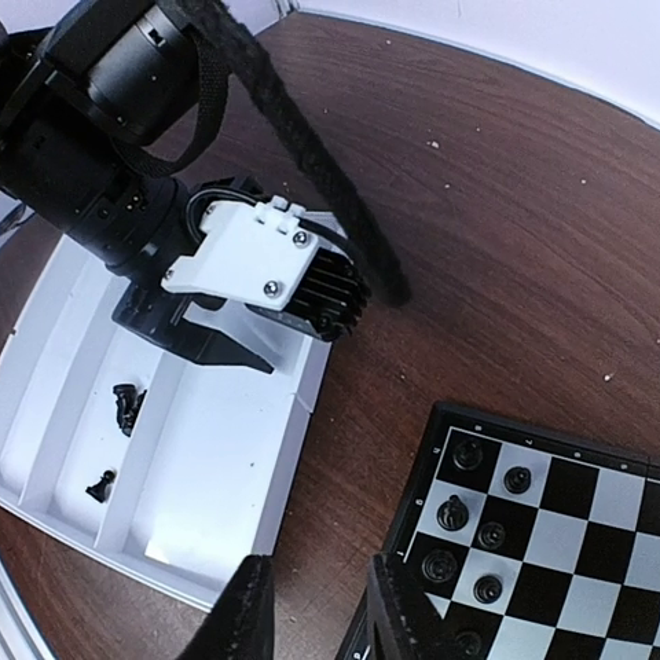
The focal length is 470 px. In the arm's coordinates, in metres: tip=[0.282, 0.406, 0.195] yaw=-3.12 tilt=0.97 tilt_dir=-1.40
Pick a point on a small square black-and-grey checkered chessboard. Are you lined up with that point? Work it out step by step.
Small square black-and-grey checkered chessboard: at (616, 557)
Going straight down, the gripper lands at: (388, 575)
Offset right in the picture ~ 0.133 m
Offset up in the picture ~ -0.011 m, ignoring height (the point only appears above the landing spot because of the viewpoint)
Picture right, in the arm's axes = (cos(yaw), sin(yaw)) = (cos(-3.12), sin(-3.12)) = (-1.000, -0.022)
Picture up, in the arm's axes = (-sin(yaw), cos(yaw)) = (0.022, -1.000)
Move = offset right * picture right + offset up * picture up = 0.133 * (-1.000, -0.022) + (-0.011) * (0.022, -1.000) = (-0.133, 0.008) m
New position = tip + move = (0.282, 0.406) + (-0.133, 0.008) = (0.149, 0.414) m
Length of the move = sqrt((-0.133)**2 + 0.008**2) = 0.133 m
Lined up (within 0.02 m)? 0.133 >= 0.02, so no
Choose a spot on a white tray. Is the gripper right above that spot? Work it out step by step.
White tray: at (206, 464)
Going straight down, the gripper lands at: (388, 575)
Offset right in the picture ~ -0.115 m
Offset up in the picture ~ 0.075 m
Picture right, in the arm's axes = (cos(yaw), sin(yaw)) = (cos(-3.12), sin(-3.12)) = (-1.000, -0.022)
Picture up, in the arm's axes = (-sin(yaw), cos(yaw)) = (0.022, -1.000)
Move = offset right * picture right + offset up * picture up = -0.115 * (-1.000, -0.022) + 0.075 * (0.022, -1.000) = (0.117, -0.072) m
New position = tip + move = (0.282, 0.406) + (0.117, -0.072) = (0.399, 0.334) m
Length of the move = sqrt(0.117**2 + (-0.072)**2) = 0.137 m
Lined up (within 0.02 m)? 0.137 >= 0.02, so no
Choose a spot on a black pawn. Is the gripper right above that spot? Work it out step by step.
Black pawn: at (451, 512)
Going straight down, the gripper lands at: (388, 575)
Offset right in the picture ~ 0.039 m
Offset up in the picture ~ 0.031 m
Picture right, in the arm's axes = (cos(yaw), sin(yaw)) = (cos(-3.12), sin(-3.12)) = (-1.000, -0.022)
Picture up, in the arm's axes = (-sin(yaw), cos(yaw)) = (0.022, -1.000)
Move = offset right * picture right + offset up * picture up = 0.039 * (-1.000, -0.022) + 0.031 * (0.022, -1.000) = (-0.038, -0.032) m
New position = tip + move = (0.282, 0.406) + (-0.038, -0.032) = (0.244, 0.374) m
Length of the move = sqrt((-0.038)**2 + (-0.032)**2) = 0.050 m
Lined up (within 0.02 m)? 0.050 >= 0.02, so no
